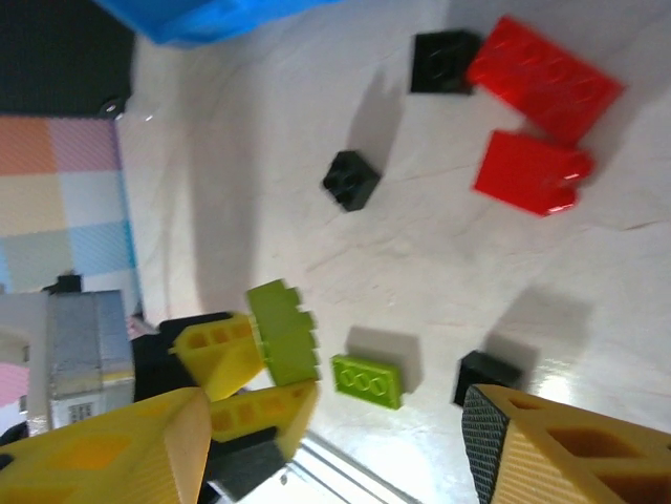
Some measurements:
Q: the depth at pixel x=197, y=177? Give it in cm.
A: 47.6 cm
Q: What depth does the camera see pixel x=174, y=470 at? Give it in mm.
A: 74 mm
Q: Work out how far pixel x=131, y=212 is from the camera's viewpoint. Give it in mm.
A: 651 mm
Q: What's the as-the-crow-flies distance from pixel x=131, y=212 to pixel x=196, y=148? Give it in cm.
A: 25.5 cm
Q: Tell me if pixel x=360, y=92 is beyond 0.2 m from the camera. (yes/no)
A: yes
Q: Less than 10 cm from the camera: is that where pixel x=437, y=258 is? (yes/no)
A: no
